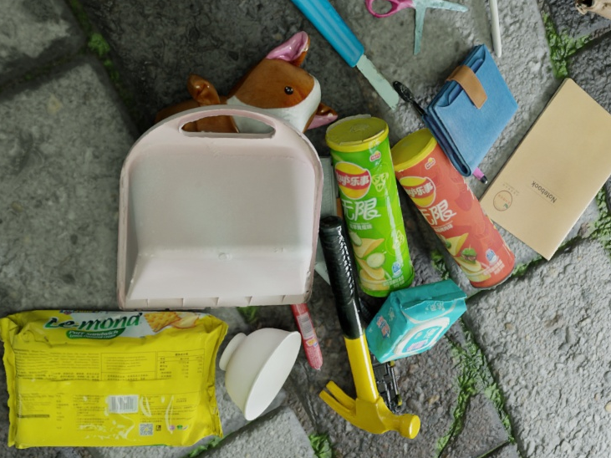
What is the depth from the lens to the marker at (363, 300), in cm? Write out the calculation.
Edge pixels: (317, 260), (372, 318)
Actual size across the view: about 10.1 cm
Size in the image = sqrt((372 - 317)^2 + (318 - 260)^2) = 80 px
Focal length: about 770 px
Depth = focal length * actual size / size in the image = 770 * 10.1 / 80 = 97.2 cm
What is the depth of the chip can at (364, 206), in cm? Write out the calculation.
Edge pixels: (352, 115), (391, 291)
Actual size across the view: about 21.3 cm
Size in the image = sqrt((391 - 352)^2 + (291 - 115)^2) = 180 px
Depth = focal length * actual size / size in the image = 770 * 21.3 / 180 = 91.1 cm
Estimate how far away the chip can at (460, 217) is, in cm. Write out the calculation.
Edge pixels: (401, 138), (502, 281)
Actual size across the view: about 21.9 cm
Size in the image = sqrt((502 - 401)^2 + (281 - 138)^2) = 175 px
Depth = focal length * actual size / size in the image = 770 * 21.9 / 175 = 96.4 cm
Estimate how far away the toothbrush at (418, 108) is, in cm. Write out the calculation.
Edge pixels: (394, 81), (487, 182)
Actual size across the view: about 17.1 cm
Size in the image = sqrt((487 - 394)^2 + (182 - 81)^2) = 137 px
Depth = focal length * actual size / size in the image = 770 * 17.1 / 137 = 96.1 cm
